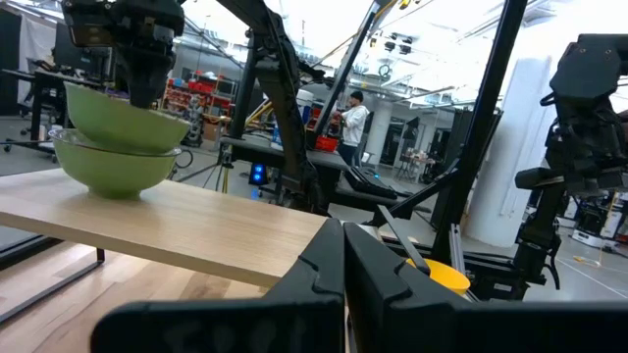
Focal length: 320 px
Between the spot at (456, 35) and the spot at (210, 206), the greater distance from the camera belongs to the spot at (456, 35).
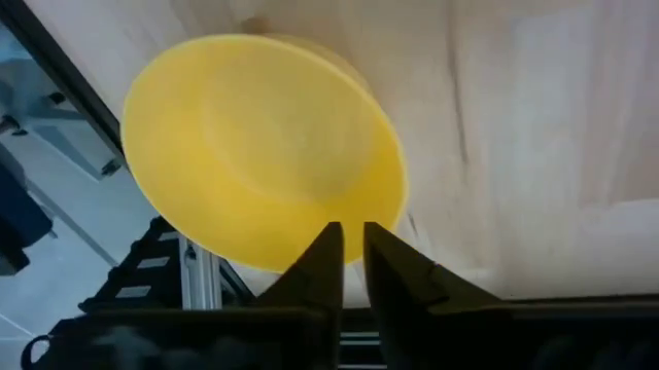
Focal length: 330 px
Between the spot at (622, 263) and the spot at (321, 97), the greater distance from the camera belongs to the spot at (622, 263).
